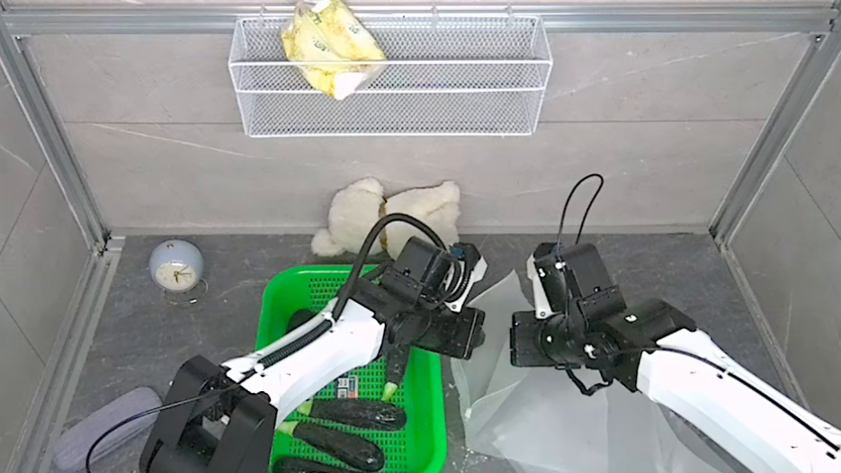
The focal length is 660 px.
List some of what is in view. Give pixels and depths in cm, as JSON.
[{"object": "yellow snack packet", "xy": [324, 35], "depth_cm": 88.0}, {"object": "dark eggplant bottom", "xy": [287, 468], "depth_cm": 89.6}]
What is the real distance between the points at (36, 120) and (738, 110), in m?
1.132
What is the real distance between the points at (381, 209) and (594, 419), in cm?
48.7
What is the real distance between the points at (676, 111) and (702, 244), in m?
0.298
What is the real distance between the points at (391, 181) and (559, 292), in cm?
56.6
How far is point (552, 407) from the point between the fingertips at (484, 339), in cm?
16.3
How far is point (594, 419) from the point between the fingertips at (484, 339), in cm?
21.6
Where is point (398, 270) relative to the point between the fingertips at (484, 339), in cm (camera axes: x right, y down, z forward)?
-12.5, -9.2, -16.6
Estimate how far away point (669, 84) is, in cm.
103.4
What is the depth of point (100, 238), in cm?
124.8
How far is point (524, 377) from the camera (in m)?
0.837
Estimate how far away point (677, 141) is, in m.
1.116
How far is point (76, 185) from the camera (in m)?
1.156
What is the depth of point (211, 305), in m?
1.130
